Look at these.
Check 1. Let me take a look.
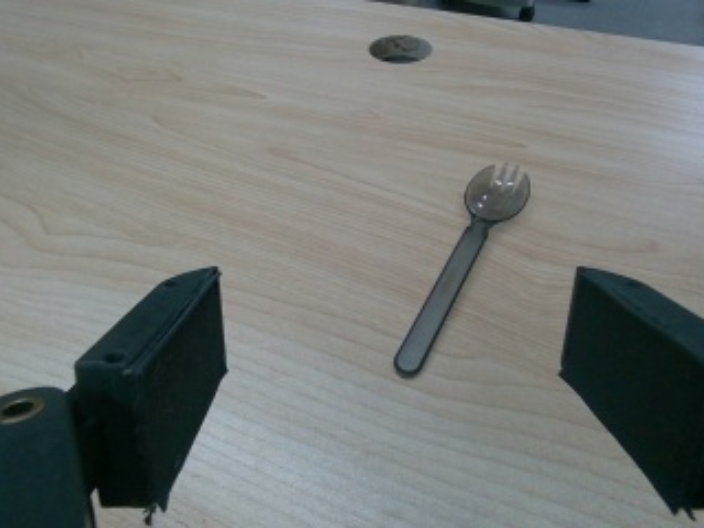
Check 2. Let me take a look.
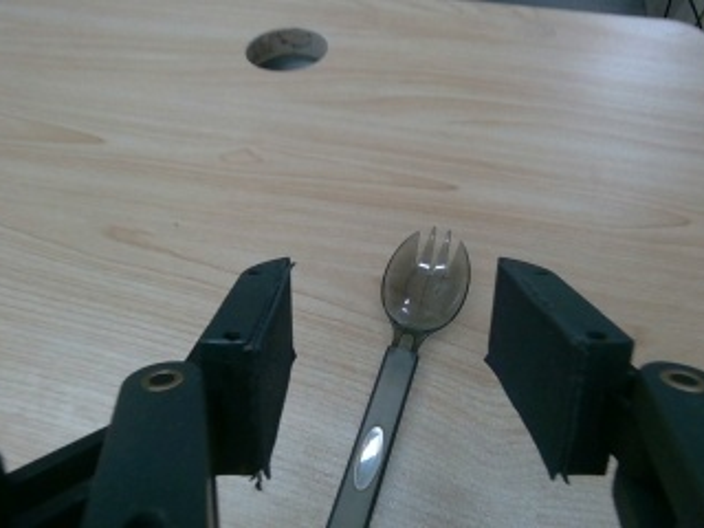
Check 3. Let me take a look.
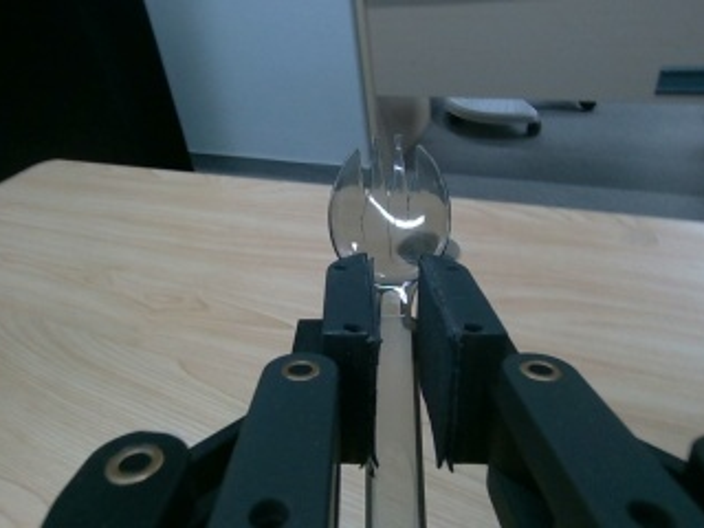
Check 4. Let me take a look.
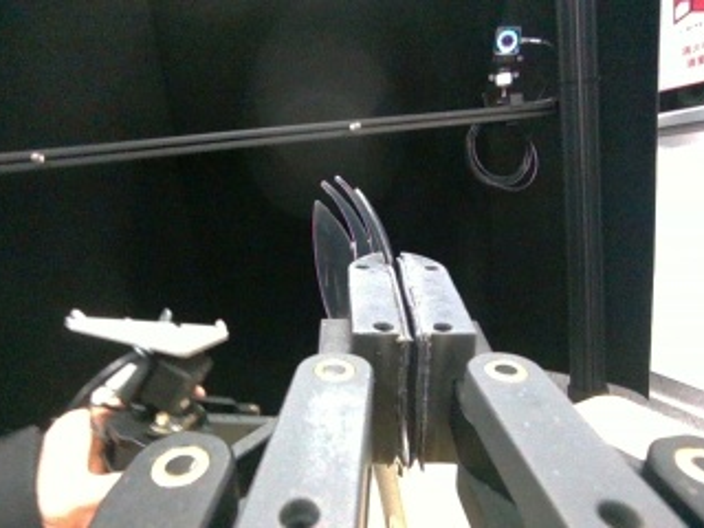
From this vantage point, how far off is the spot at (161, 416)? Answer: Roughly 11.5 inches from the viewpoint.
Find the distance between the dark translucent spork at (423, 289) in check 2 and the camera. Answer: 6.6 inches or so.
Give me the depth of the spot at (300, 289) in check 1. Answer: It's about 8.4 inches away.
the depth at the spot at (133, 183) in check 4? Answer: Roughly 43.4 inches from the viewpoint.
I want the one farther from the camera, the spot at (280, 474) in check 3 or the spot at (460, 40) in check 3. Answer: I'd go with the spot at (460, 40) in check 3.
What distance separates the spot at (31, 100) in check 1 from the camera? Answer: Maybe 13.2 inches.
